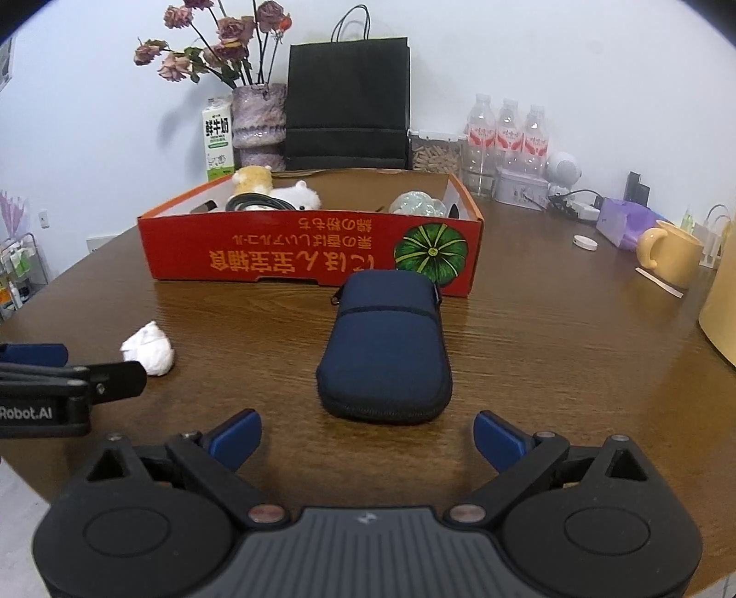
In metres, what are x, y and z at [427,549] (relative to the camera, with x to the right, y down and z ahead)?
(0.010, 0.036, 0.047)

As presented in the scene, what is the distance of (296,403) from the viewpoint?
0.192m

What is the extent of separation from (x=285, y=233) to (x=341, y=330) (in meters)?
0.115

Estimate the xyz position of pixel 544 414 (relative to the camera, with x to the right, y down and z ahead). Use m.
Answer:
(0.107, 0.050, 0.184)

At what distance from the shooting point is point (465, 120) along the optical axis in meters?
0.638

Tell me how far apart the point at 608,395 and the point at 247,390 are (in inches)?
9.55

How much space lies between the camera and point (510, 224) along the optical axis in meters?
0.492

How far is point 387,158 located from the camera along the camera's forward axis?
24.43 inches

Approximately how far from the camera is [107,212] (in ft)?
3.021

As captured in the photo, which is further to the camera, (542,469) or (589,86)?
(589,86)

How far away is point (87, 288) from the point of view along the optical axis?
31.7cm

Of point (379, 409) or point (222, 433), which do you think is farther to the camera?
point (379, 409)

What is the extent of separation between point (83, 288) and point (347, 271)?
1.112 feet

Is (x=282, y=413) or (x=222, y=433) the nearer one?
(x=222, y=433)

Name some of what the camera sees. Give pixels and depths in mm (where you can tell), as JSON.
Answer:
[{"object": "red cardboard box", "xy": [276, 258], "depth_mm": 285}, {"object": "navy zip pouch", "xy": [385, 350], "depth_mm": 189}, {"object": "black cable coil", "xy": [253, 203]}]

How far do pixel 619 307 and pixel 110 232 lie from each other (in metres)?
1.449

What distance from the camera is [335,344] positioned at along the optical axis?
196 millimetres

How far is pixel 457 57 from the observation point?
549 mm
